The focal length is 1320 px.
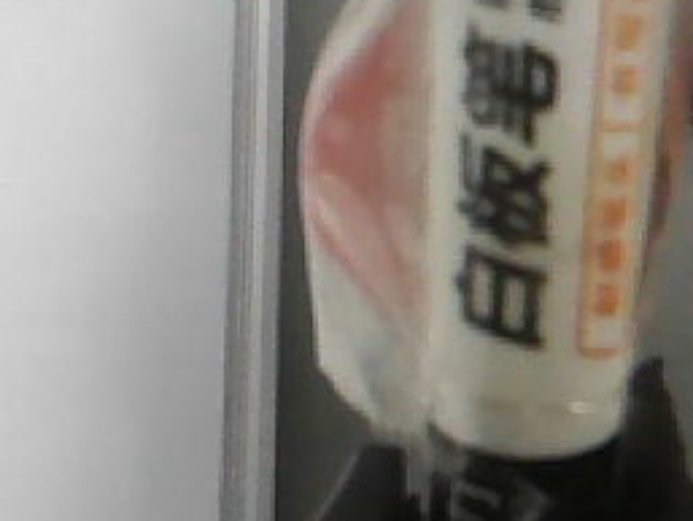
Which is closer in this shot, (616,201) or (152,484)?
(616,201)

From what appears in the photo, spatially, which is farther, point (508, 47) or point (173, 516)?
point (173, 516)

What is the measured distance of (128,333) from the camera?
0.35 meters

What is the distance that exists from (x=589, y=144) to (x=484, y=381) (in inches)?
0.78

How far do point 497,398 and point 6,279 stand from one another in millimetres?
247

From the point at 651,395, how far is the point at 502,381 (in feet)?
0.09

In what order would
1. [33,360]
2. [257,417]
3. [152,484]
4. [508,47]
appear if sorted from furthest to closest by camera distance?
1. [257,417]
2. [152,484]
3. [33,360]
4. [508,47]

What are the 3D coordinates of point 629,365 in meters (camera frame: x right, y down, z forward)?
(0.022, 0.008, 0.100)

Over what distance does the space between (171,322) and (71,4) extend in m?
0.09

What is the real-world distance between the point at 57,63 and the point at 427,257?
25.4cm

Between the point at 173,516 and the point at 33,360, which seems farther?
the point at 173,516

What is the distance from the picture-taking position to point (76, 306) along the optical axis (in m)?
0.34

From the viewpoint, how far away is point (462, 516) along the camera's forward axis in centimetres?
10.2

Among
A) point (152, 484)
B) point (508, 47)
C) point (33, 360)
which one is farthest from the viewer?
point (152, 484)

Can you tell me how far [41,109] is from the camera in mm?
333

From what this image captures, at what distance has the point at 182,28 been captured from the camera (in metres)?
0.36

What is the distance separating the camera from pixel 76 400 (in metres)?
0.34

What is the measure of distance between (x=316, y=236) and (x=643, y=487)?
0.03 m

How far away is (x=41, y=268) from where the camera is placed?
1.096 ft

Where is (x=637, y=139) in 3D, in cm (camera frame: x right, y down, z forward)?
(2.0, -0.8, 9.0)

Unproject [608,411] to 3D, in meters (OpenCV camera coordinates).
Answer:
(0.020, 0.011, 0.099)

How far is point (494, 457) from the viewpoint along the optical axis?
0.10 m

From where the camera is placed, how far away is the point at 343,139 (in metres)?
0.10
